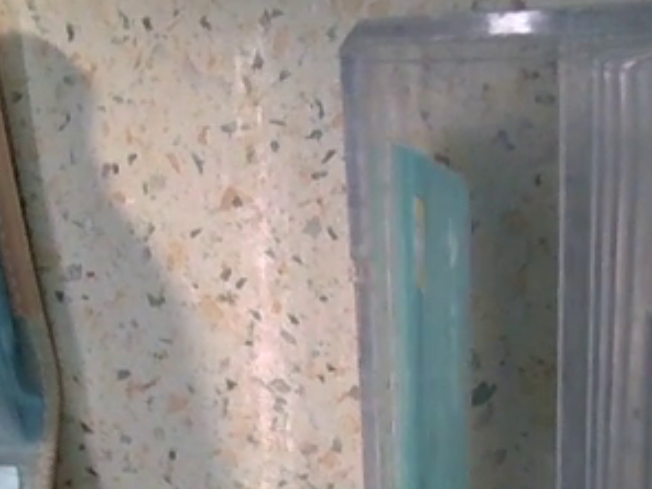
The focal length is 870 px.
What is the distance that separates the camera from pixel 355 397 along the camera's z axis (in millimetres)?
144

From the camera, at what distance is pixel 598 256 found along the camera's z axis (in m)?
0.12

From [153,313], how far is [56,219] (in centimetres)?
2.6

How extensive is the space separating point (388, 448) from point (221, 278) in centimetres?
4.1

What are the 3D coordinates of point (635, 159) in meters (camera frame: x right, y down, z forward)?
(0.044, -0.012, 0.118)

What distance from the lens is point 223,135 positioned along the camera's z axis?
5.73 inches

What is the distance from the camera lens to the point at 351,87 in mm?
134

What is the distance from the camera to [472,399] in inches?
5.26

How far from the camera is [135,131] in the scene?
0.15 m

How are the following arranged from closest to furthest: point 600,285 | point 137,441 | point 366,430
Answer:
1. point 600,285
2. point 366,430
3. point 137,441

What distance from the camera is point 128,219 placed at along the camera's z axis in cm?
15.7

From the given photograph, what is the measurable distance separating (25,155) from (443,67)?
0.08m

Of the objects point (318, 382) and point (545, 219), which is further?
point (318, 382)

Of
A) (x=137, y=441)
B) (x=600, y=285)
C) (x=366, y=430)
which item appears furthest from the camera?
(x=137, y=441)

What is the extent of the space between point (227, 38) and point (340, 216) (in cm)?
3.4

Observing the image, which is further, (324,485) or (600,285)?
(324,485)

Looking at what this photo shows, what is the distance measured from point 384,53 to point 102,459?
0.10 meters

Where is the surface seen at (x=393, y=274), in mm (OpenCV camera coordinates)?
(11, 5, 138)

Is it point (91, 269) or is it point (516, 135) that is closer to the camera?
point (516, 135)

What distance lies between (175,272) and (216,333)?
0.01m

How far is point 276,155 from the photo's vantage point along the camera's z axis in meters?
0.14

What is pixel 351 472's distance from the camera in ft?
0.48

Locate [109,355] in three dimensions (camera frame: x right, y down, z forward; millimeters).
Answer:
(-40, 21, 165)
